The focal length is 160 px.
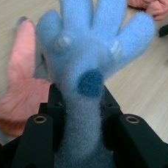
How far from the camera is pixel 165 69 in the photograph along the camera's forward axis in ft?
1.086

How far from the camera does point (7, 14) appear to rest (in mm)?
313

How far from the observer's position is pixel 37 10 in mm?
336

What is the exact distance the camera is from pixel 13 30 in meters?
0.297

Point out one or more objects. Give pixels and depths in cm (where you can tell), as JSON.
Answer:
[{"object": "pink glove", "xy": [24, 88], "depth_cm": 20.0}, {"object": "fluffy light-blue glove", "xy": [90, 50]}]

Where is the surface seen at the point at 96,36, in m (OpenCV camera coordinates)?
(0.006, -0.024, 0.080)

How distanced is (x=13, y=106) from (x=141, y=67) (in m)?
0.245

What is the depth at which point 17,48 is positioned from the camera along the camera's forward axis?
0.220 m

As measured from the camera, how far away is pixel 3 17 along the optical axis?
30.7 centimetres

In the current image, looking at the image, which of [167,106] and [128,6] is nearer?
[167,106]

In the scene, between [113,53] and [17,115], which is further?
[17,115]

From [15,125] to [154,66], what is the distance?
0.276 m

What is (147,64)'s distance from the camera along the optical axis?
32.8cm

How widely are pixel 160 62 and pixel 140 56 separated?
0.041 m

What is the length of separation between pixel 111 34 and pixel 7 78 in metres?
0.218

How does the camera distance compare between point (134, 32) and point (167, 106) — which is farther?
point (167, 106)

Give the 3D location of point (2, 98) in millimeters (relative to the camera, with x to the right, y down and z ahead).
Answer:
(-100, 18, 185)

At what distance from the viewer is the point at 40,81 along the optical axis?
0.212m
